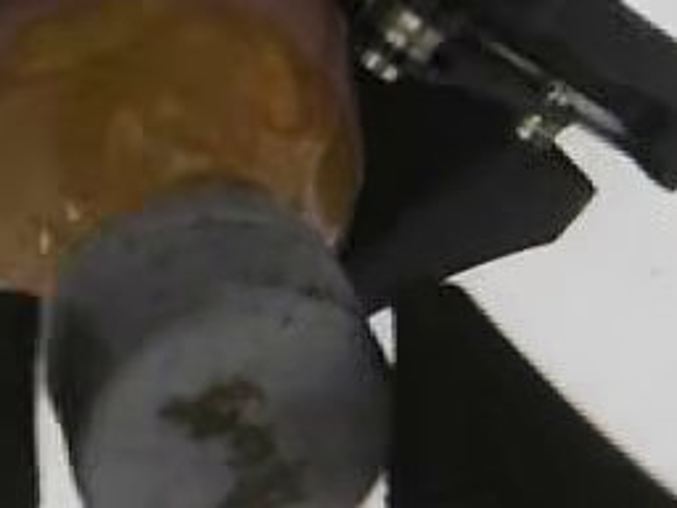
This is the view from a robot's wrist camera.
Input: Which one is less deep in the scene, the grey cap at pixel (x=220, y=395) or the spot at (x=141, y=191)?
(A) the spot at (x=141, y=191) (B) the grey cap at pixel (x=220, y=395)
Output: B
Input: The grey cap at pixel (x=220, y=395) and the spot at (x=297, y=136): distance?
(A) 23 millimetres (B) 13 millimetres (C) 42 millimetres (D) 7 millimetres
Output: C
Input: So how far away from us is the spot at (x=56, y=398) in this picture?
(A) 320 millimetres (B) 107 millimetres (C) 185 millimetres
Output: B
Input: What is the distance between the camera and the spot at (x=495, y=194)?
(A) 161 millimetres (B) 74 millimetres (C) 756 millimetres (D) 349 millimetres
Output: A
Input: How far into the scene is the spot at (x=125, y=273), counting from the camera?
(A) 50 millimetres (B) 105 millimetres
Output: B
Input: Camera-to-spot at (x=85, y=310) range?
(A) 162 millimetres (B) 106 millimetres
Output: B
Input: what depth is the spot at (x=14, y=358) at
(A) 104 millimetres (B) 57 millimetres (C) 17 millimetres (D) 31 millimetres
Output: A
Input: what depth is the spot at (x=297, y=136) at
(A) 289 millimetres (B) 136 millimetres (C) 30 millimetres (D) 64 millimetres
Output: B
